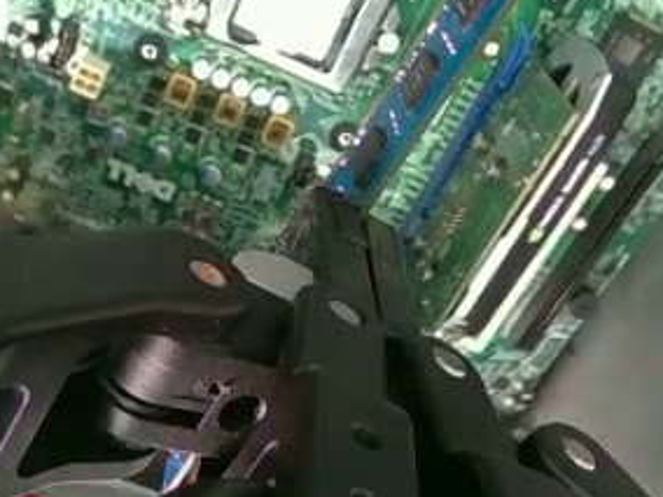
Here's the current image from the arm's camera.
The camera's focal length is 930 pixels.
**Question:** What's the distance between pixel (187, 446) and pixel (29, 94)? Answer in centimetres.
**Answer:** approx. 24.0 centimetres

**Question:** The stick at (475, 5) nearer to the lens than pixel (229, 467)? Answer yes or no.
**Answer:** no

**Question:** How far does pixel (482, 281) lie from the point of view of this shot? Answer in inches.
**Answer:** approx. 11.1 inches

